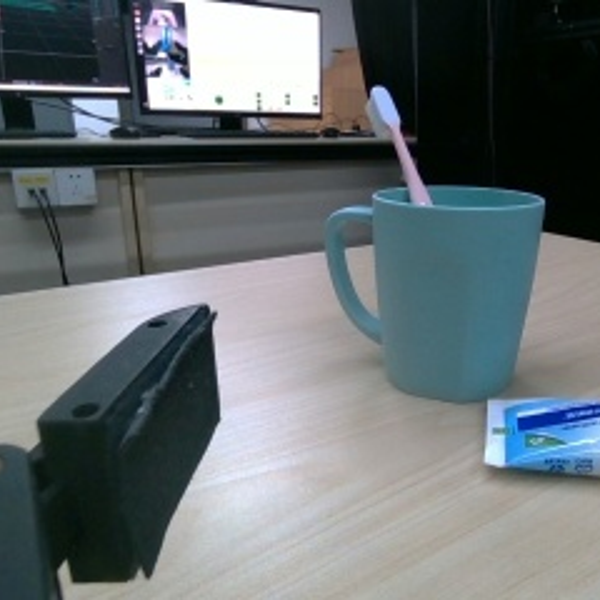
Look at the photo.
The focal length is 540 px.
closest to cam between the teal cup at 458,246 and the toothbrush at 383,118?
The teal cup
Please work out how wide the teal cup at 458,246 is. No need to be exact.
11 cm
